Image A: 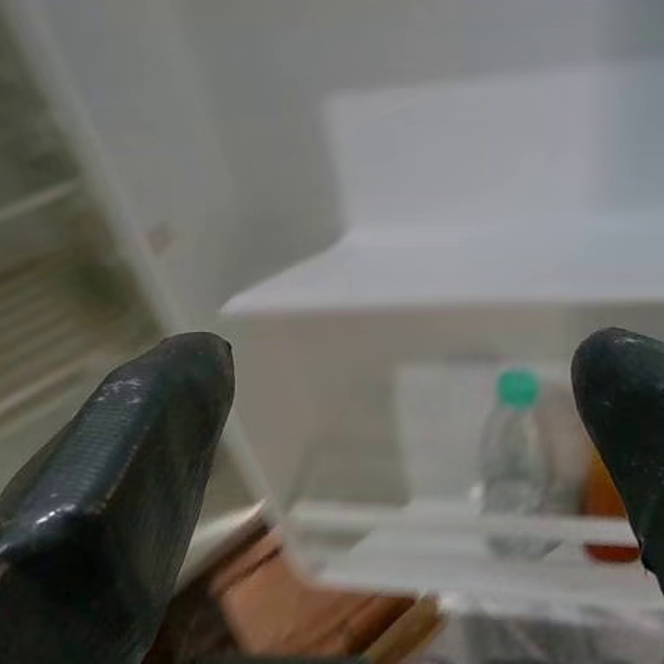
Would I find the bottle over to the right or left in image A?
Right
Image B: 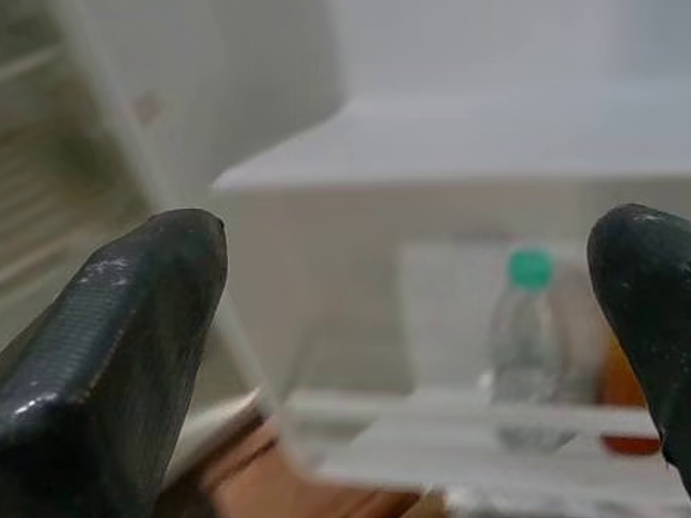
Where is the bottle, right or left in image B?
Right
